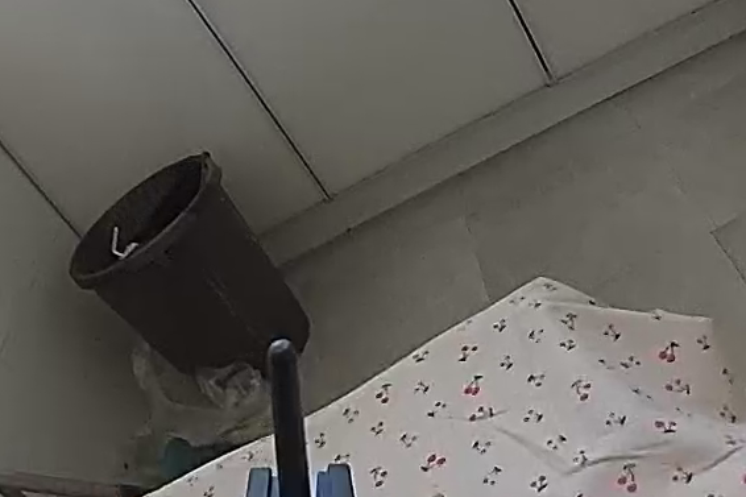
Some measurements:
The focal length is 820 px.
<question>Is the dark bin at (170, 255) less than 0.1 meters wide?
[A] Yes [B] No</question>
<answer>[B]</answer>
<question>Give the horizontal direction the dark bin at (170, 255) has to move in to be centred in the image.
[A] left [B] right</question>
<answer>[B]</answer>
